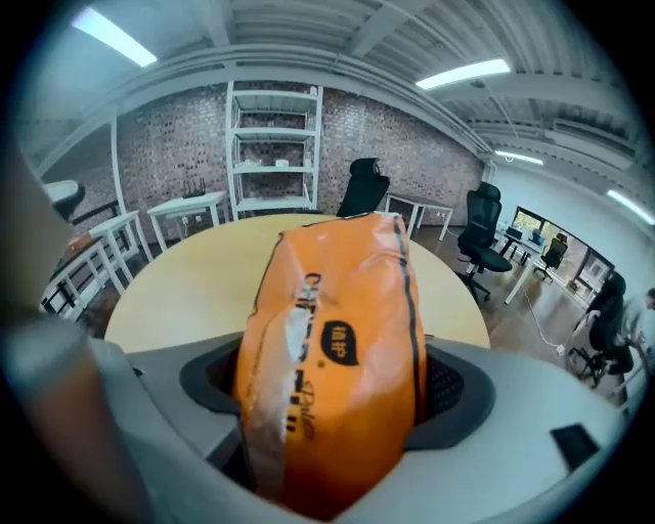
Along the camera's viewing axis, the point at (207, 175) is 1.68 m out.
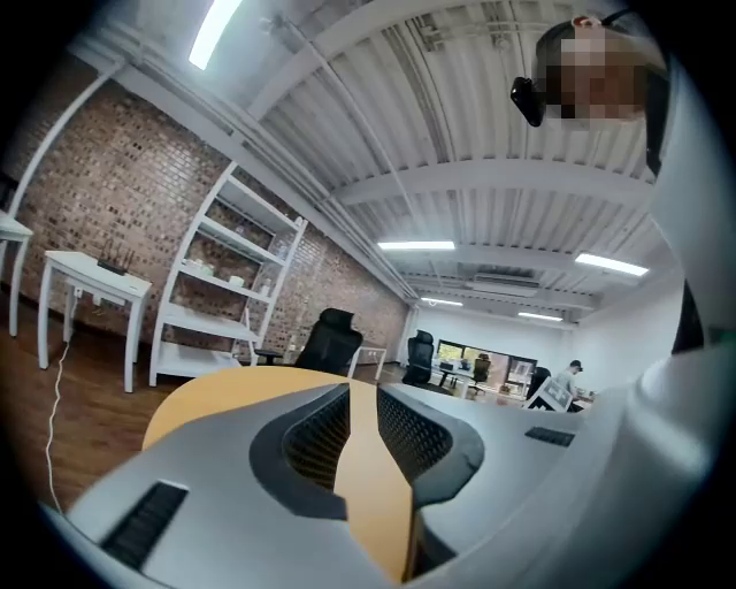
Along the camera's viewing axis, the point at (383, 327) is 5.04 m out.
